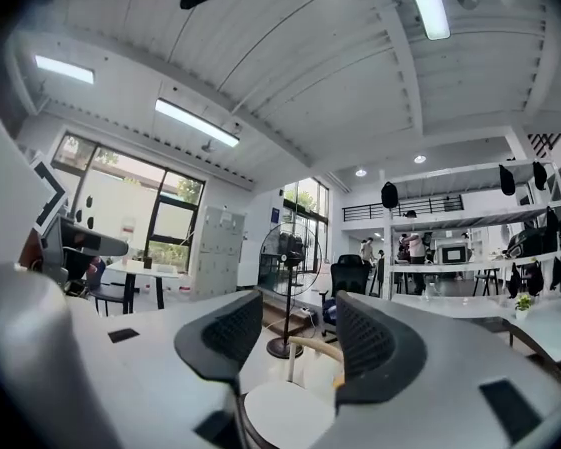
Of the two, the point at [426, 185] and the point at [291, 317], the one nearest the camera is the point at [426, 185].
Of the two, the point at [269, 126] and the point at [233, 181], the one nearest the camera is the point at [269, 126].
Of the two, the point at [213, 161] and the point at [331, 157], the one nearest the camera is the point at [331, 157].
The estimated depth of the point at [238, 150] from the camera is 9.8 feet.
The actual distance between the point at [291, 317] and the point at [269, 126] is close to 10.5 feet.
